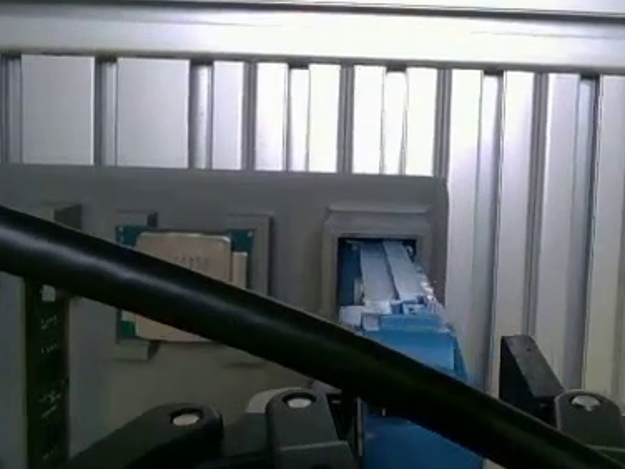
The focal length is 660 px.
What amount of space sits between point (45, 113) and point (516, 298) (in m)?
0.210

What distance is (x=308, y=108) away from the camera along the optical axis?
26.9cm

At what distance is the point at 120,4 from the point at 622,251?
0.765 feet

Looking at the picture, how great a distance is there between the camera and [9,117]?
0.281m

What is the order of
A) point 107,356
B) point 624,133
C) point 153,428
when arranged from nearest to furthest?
point 153,428, point 624,133, point 107,356

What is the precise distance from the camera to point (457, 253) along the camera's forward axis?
0.886 feet

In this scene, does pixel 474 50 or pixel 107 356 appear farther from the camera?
pixel 107 356

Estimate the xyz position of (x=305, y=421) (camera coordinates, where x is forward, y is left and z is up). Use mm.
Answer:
(102, 1, -28)

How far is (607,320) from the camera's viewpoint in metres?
0.269

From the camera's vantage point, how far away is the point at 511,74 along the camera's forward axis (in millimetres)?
260

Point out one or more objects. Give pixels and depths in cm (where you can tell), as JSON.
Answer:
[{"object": "blue-railed disk", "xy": [396, 325], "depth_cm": 11.8}, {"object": "black cable", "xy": [98, 268]}]

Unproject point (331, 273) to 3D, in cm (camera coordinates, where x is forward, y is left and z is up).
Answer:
(24.1, -0.7, -1.4)

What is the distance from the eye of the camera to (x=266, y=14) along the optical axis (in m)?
0.266

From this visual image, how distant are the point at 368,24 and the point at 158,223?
117 millimetres

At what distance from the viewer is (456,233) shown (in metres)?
0.269

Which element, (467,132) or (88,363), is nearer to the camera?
(467,132)

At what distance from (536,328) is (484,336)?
0.022 meters

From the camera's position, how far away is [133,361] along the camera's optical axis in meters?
0.283
